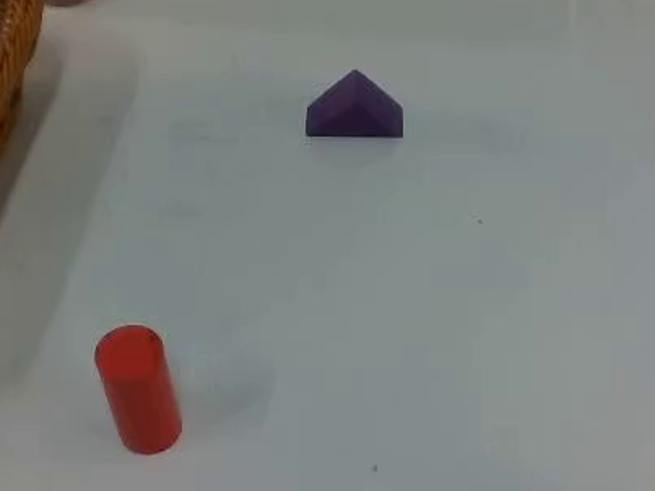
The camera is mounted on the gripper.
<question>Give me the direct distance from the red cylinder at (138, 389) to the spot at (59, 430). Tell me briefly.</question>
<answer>65 millimeters</answer>
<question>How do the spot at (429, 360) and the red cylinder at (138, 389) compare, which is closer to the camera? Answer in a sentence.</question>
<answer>The closer one is the red cylinder at (138, 389).</answer>
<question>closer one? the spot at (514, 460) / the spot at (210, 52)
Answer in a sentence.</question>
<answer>The nearer one is the spot at (514, 460).</answer>
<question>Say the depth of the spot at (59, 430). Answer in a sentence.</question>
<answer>The depth is 443 millimeters.</answer>
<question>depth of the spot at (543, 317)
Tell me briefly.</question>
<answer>493 millimeters, roughly.</answer>
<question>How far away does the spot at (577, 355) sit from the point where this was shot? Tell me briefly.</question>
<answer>About 476 millimeters.</answer>
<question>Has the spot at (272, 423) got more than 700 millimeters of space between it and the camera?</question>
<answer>No.</answer>
